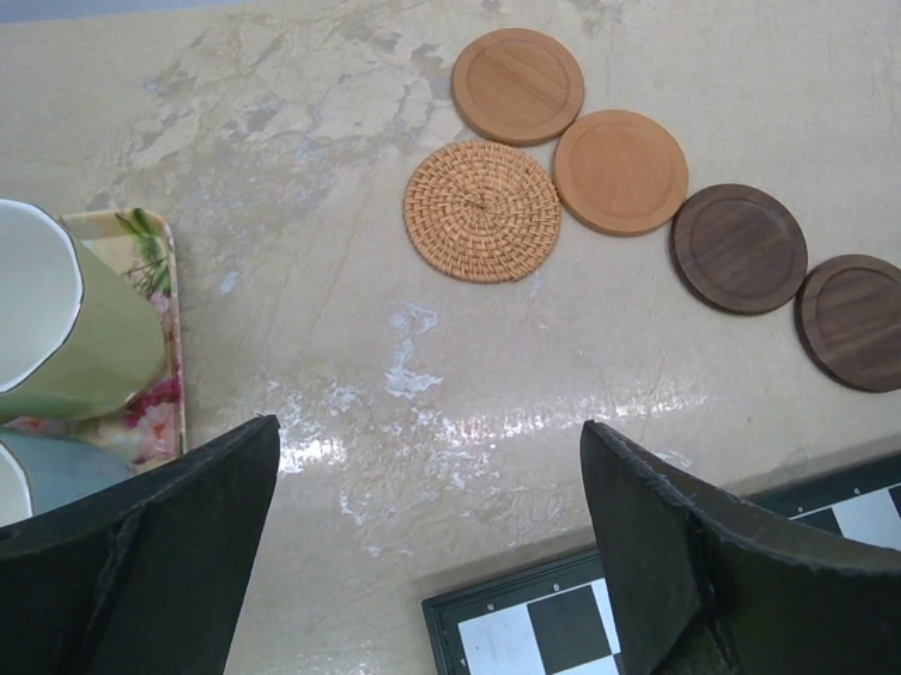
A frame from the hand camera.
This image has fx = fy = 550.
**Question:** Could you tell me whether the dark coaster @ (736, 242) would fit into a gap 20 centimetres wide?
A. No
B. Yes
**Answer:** B

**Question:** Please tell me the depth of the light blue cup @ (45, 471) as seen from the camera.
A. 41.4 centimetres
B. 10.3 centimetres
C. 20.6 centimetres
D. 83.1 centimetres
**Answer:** C

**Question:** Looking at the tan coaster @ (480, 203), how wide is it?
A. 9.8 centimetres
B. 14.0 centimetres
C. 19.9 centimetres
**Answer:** A

